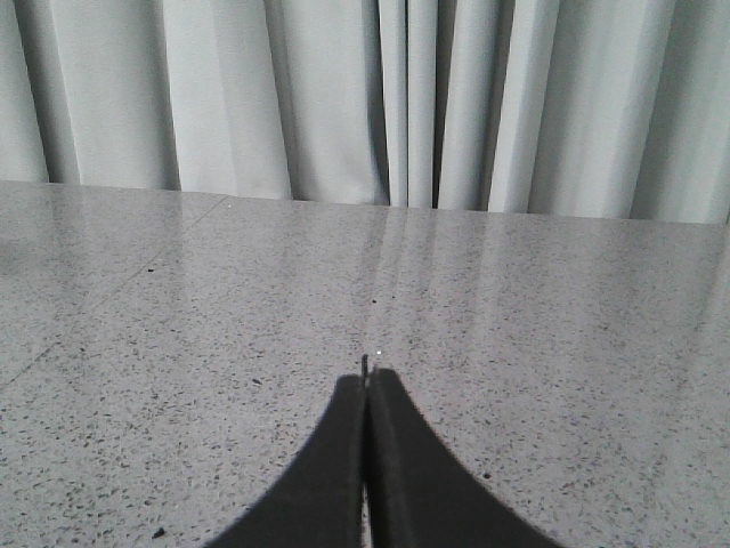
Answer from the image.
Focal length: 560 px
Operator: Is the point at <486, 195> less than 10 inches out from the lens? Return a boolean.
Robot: false
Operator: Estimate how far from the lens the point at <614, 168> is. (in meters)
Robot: Depth: 0.617 meters.
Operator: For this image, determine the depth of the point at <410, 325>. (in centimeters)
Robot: Approximately 36.4 centimeters.
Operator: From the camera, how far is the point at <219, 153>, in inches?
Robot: About 24.6 inches from the camera.
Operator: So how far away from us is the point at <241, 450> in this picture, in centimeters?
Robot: Depth: 24.8 centimeters.
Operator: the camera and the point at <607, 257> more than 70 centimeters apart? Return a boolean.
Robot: false
